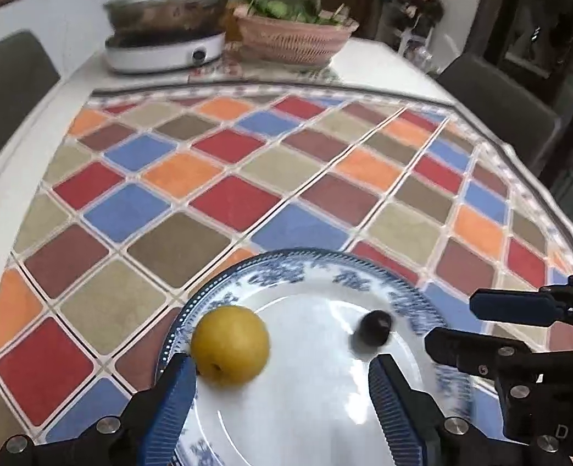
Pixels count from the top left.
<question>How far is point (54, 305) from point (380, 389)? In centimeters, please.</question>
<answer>24.8 centimeters.</answer>
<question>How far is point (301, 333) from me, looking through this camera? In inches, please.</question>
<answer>9.1 inches.</answer>
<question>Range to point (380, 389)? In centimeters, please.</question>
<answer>10.3 centimeters.</answer>
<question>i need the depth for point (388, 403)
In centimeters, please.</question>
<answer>9.4 centimeters.</answer>
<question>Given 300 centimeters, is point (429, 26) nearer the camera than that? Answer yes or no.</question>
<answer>Yes.</answer>
